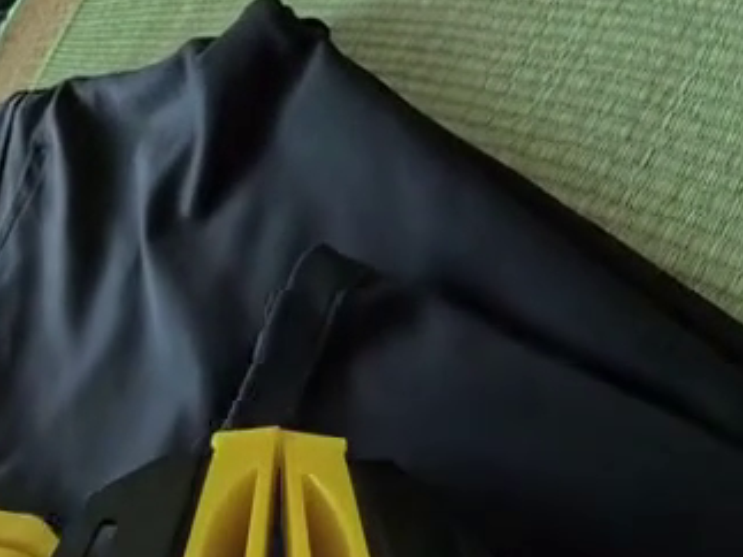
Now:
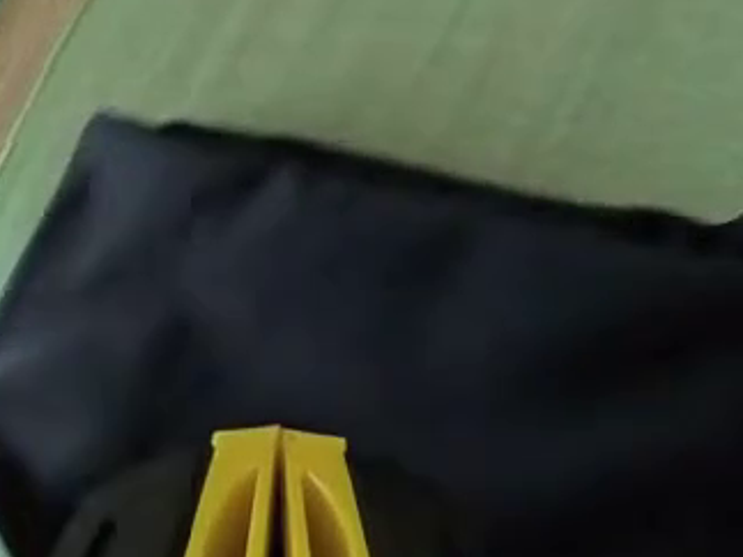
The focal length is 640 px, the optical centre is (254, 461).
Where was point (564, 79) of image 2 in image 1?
[429, 28]
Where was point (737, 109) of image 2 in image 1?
[582, 34]
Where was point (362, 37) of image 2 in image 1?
hidden
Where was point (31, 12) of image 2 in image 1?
out of view
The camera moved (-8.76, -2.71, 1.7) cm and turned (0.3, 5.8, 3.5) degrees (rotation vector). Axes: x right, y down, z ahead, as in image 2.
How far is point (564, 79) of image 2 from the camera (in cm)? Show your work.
Match in image 1: (429, 28)
Lens distortion: too large to triangulate
Depth by eye ≈ 21.7 cm
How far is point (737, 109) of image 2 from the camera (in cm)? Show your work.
Match in image 1: (582, 34)
Lens distortion: too large to triangulate
Depth by eye ≈ 17.2 cm
